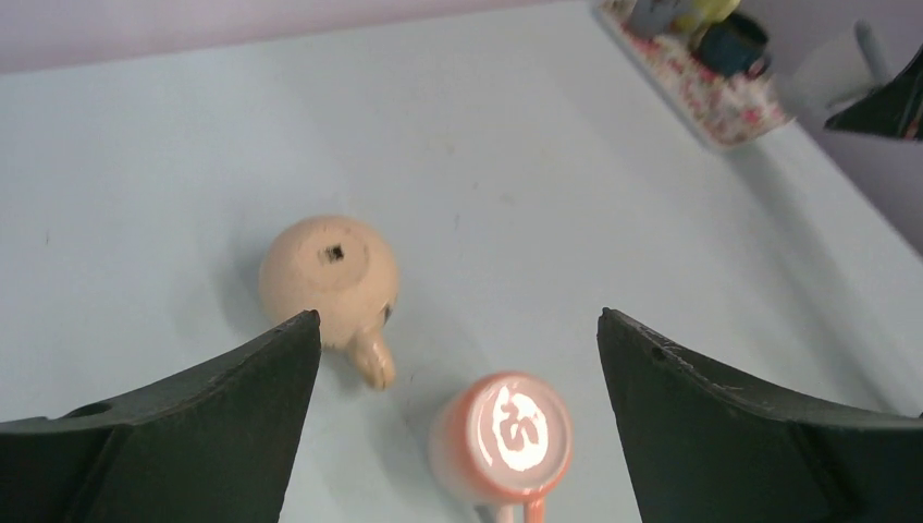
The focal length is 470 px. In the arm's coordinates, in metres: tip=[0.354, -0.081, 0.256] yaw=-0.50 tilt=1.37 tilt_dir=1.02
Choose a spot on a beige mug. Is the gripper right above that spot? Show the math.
Beige mug: at (328, 269)
Spot straight below the gripper: (381, 435)
Offset right in the image ≈ -0.053 m
Offset up in the image ≈ 0.092 m
Image right, in the arm's axes = (cos(yaw), sin(yaw)) = (cos(-0.50), sin(-0.50)) = (0.878, -0.479)
Image up, in the arm's axes = (-sin(yaw), cos(yaw)) = (0.479, 0.878)
Move = offset right × image right + offset up × image up = -0.053 × (0.878, -0.479) + 0.092 × (0.479, 0.878) = (-0.002, 0.106) m
Target = tip + move = (0.354, -0.081) + (-0.002, 0.106) = (0.352, 0.025) m
Length of the move = √((-0.002)² + 0.106²) = 0.106 m
Lined up (within 0.02 m)? 0.106 ≥ 0.02, so no
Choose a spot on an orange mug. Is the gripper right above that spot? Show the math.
Orange mug: at (501, 433)
Spot straight below the gripper: (381, 435)
Offset right in the image ≈ 0.068 m
Offset up in the image ≈ -0.007 m
Image right, in the arm's axes = (cos(yaw), sin(yaw)) = (cos(-0.50), sin(-0.50)) = (0.878, -0.479)
Image up, in the arm's axes = (-sin(yaw), cos(yaw)) = (0.479, 0.878)
Move = offset right × image right + offset up × image up = 0.068 × (0.878, -0.479) + (-0.007) × (0.479, 0.878) = (0.056, -0.039) m
Target = tip + move = (0.354, -0.081) + (0.056, -0.039) = (0.410, -0.120) m
Length of the move = √(0.056² + (-0.039)²) = 0.068 m
Lined up (within 0.02 m)? 0.068 ≥ 0.02, so no
